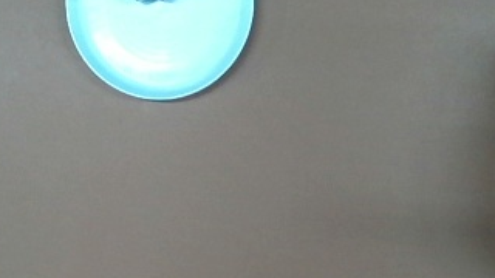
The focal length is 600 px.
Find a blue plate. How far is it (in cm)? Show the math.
Location: (163, 50)
Opposite edges: (67, 2), (252, 2)
Size in pixels = 252 - 67 = 185 px
Physical size ~ 18.3 cm
Depth = focal length * physical size / size in pixels = 600 * 18.3 / 185 = 59.4 cm
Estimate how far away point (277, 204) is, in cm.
62.9
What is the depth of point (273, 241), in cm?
63.6
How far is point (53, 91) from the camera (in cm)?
62.1
